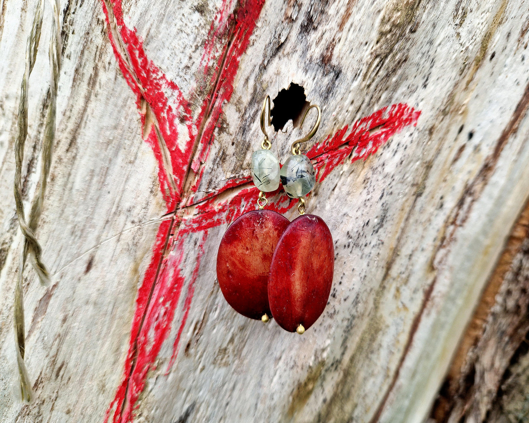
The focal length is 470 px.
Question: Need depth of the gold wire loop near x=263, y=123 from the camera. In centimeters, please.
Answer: Somewhere near 13.4 cm.

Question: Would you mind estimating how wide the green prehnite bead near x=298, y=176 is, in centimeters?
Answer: I'd estimate 1.0 cm.

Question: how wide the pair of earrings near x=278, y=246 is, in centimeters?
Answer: 3.1 cm

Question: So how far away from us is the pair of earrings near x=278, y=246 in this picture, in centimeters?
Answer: Its depth is about 12.3 cm.

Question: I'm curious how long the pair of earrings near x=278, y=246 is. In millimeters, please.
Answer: around 62 mm

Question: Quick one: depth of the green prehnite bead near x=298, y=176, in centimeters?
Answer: Approximately 13.1 cm.

